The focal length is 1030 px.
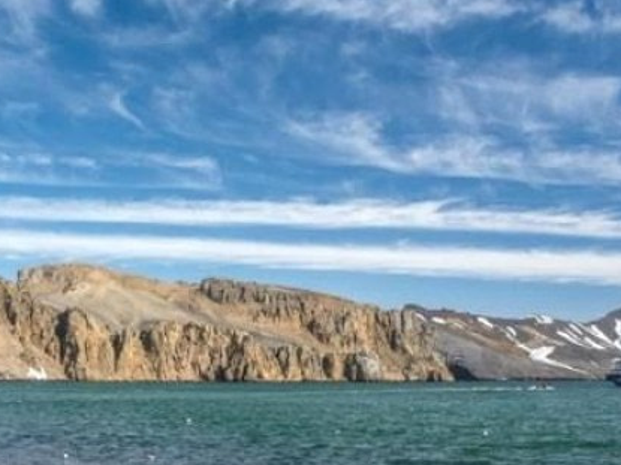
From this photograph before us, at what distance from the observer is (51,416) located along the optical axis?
7230cm

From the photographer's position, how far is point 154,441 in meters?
47.4

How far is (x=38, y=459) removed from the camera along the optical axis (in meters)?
37.1

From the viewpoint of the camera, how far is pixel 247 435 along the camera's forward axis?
5332 cm

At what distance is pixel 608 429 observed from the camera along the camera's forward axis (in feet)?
204

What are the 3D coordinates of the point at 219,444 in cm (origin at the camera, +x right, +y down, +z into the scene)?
(-415, 966, 4629)

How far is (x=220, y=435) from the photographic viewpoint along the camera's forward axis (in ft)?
174

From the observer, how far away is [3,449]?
41.6 meters

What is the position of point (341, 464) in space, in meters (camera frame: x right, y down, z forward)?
(1.08, 8.24, 36.62)

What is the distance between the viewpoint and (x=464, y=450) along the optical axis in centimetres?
4337

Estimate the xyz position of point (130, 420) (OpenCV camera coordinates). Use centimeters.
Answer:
(-1202, 1266, 6775)

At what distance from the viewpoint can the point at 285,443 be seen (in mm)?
47527
